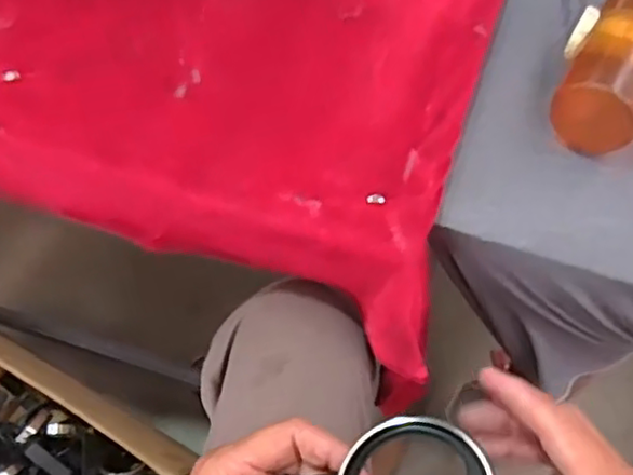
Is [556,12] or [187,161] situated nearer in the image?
[187,161]

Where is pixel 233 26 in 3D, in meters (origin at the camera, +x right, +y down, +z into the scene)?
(-0.052, -0.128, 0.483)

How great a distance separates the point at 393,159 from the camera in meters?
0.431

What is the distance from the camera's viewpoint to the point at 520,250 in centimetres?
42.2

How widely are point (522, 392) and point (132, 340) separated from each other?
81.3 cm

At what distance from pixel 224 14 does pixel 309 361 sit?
0.226 metres

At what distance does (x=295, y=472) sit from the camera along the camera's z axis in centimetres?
35.0

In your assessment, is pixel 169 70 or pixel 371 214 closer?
pixel 371 214

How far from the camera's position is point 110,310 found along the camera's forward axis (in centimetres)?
103.1

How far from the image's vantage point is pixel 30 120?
1.479 feet

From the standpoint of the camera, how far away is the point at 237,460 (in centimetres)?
33.4

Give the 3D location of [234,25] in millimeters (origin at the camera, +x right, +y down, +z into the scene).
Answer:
(-51, -129, 483)

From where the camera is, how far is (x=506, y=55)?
0.474m

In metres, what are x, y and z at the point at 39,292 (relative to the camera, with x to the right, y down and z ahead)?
(-0.398, 0.084, 1.037)

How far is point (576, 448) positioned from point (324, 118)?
249 mm

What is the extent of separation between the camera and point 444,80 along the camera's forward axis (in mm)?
454

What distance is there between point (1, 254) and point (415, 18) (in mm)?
781

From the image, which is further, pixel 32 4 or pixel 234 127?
pixel 32 4

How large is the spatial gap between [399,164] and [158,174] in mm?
141

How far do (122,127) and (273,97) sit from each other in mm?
93

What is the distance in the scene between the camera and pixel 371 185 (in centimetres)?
42.4
